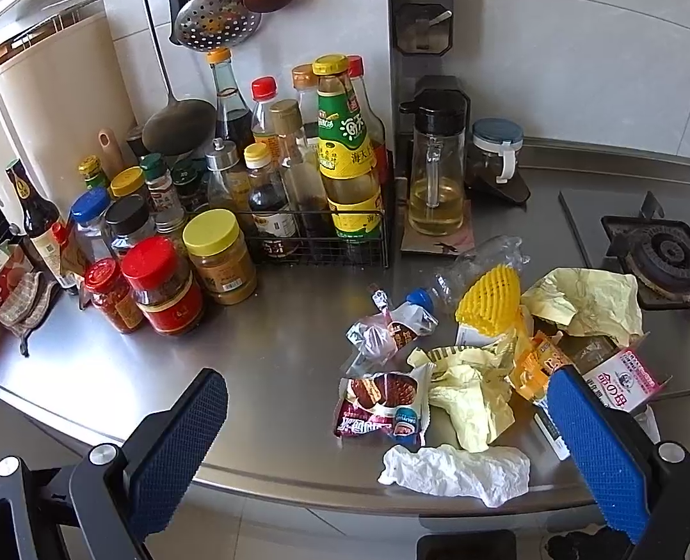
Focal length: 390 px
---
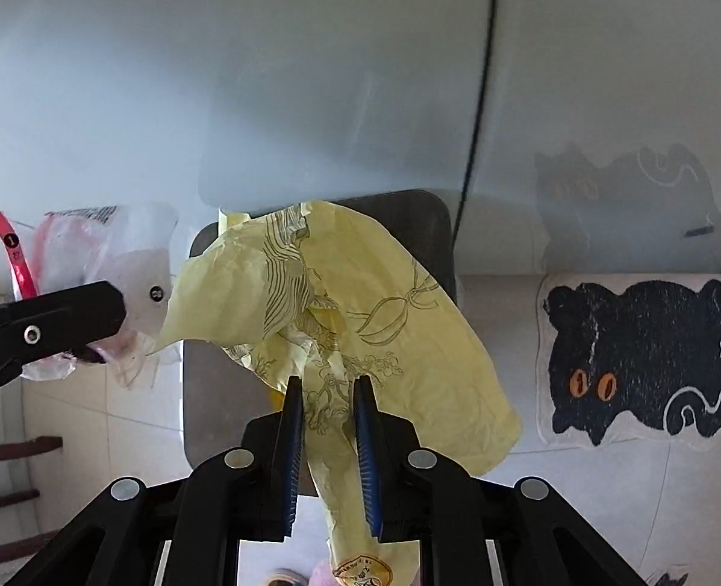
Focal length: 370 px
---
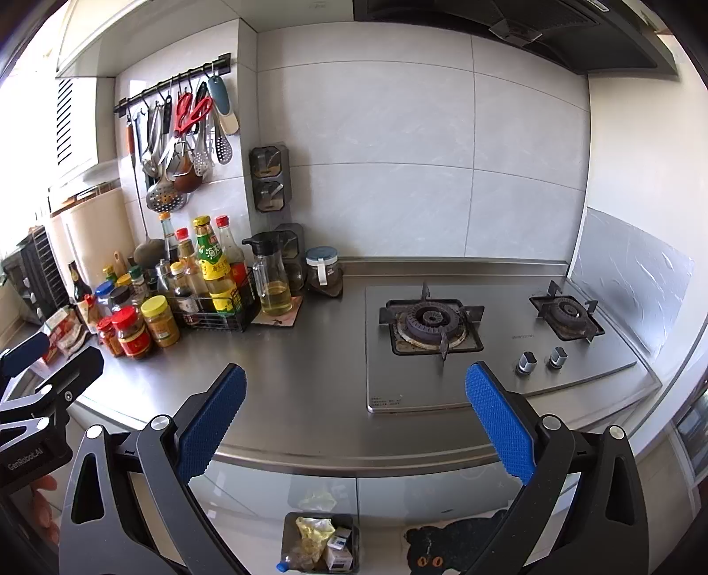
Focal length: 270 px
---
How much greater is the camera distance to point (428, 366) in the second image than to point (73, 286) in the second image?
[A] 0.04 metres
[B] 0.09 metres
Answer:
A
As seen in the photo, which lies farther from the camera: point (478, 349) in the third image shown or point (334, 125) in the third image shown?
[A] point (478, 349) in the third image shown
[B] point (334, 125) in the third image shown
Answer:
B
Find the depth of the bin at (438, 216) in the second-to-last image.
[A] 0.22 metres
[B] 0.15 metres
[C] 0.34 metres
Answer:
A
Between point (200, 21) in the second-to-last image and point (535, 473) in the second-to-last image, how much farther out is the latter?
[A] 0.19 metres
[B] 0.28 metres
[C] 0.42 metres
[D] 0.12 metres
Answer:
C
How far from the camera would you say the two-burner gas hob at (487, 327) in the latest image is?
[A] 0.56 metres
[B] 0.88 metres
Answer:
A
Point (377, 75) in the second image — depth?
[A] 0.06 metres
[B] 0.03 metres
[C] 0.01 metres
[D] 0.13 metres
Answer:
D
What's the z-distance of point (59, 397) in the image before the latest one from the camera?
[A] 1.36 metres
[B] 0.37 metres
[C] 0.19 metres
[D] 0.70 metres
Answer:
D
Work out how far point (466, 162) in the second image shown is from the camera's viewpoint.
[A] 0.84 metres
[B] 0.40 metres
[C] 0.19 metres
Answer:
C
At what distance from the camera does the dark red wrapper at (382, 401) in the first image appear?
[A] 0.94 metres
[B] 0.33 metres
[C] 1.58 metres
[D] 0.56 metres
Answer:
B
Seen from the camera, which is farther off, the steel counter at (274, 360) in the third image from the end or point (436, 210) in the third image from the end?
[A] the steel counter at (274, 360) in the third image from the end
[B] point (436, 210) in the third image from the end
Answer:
B
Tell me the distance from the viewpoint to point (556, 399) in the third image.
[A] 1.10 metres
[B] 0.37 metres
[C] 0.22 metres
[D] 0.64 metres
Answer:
B
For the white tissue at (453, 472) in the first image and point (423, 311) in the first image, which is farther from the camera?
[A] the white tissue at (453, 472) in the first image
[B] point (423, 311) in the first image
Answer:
B
